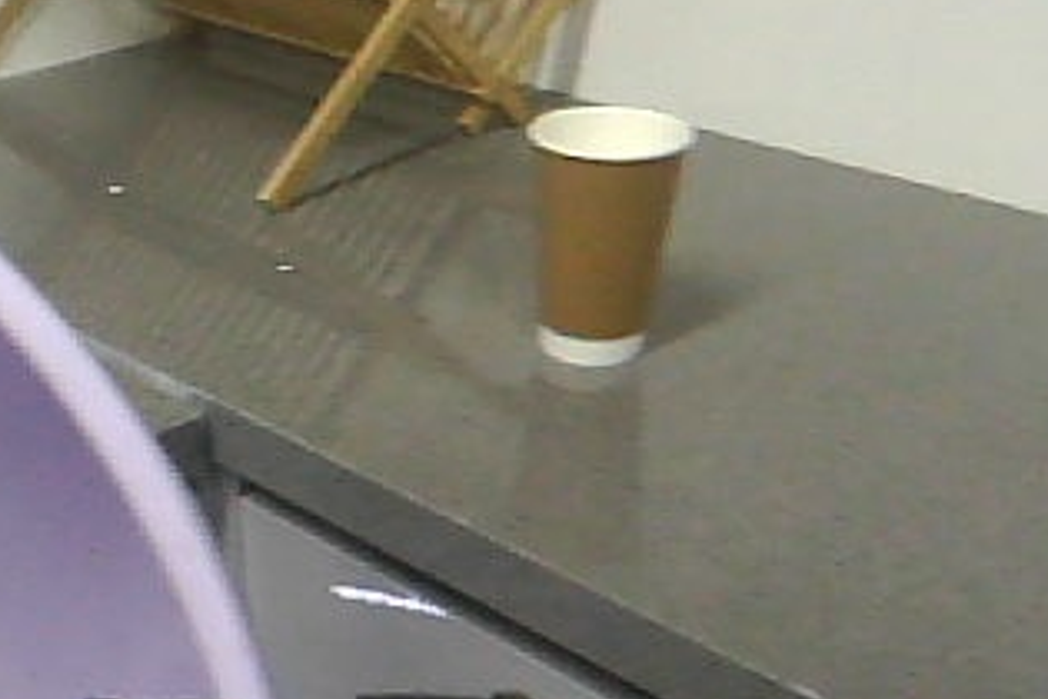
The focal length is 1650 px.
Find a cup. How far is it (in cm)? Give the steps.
Pixel: (610, 158)
Endpoints: (610, 108), (610, 364)
Size in pixels = 364 - 108 = 256 px
Physical size ~ 15.0 cm
Distance = focal length * physical size / size in pixels = 1650 * 15.0 / 256 = 96.7 cm
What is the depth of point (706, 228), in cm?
115.1
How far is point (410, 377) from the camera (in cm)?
94.5
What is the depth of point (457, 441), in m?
0.880
